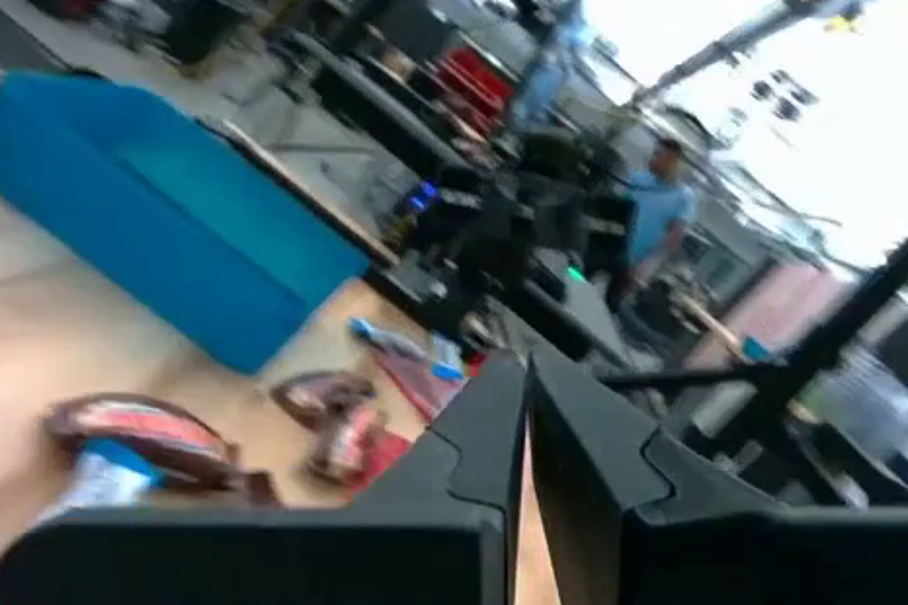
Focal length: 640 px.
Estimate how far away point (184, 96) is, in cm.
374.6
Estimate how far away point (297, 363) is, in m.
0.489
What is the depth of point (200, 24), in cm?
413.9
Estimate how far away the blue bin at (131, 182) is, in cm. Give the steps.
Real size ≈ 23.7 cm
Opposite edges: (1, 84), (307, 316)
Apparent size = sqrt((307 - 1)^2 + (316 - 84)^2) = 384 px
Distance from the camera = focal length * real size / apparent size = 640 * 23.7 / 384 = 39.5 cm
